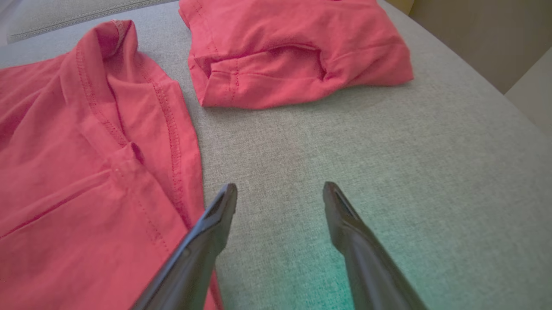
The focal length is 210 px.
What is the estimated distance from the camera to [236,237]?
0.362ft

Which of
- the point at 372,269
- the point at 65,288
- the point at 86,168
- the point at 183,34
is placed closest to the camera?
the point at 372,269

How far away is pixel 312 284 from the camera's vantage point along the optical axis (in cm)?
10.2

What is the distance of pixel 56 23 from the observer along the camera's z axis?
0.355 meters

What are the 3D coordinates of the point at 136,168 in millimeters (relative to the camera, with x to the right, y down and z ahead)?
(-75, -1, 113)

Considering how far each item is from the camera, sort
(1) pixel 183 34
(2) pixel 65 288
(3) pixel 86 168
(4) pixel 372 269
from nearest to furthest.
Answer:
(4) pixel 372 269 → (2) pixel 65 288 → (3) pixel 86 168 → (1) pixel 183 34

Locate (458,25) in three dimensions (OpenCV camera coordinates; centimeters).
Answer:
(38.0, -30.6, 41.9)

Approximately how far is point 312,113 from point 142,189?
11.5 cm

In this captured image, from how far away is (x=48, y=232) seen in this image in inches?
4.02

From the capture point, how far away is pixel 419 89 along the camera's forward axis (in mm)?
167

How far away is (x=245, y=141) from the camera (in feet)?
0.448

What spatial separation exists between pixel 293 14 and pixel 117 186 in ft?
0.500

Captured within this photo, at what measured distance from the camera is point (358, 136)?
14.1 cm

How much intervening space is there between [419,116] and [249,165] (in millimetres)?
127

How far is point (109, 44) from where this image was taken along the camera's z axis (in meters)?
0.157

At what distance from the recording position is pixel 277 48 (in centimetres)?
14.6

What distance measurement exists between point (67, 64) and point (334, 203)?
0.193m

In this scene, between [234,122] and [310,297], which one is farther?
[234,122]

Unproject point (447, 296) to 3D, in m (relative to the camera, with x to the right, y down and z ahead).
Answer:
(0.084, 0.062, 0.100)

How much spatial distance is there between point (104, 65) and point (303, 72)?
148mm

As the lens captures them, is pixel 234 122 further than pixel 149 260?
Yes

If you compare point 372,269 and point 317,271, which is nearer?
point 372,269

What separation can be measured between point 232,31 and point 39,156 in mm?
146
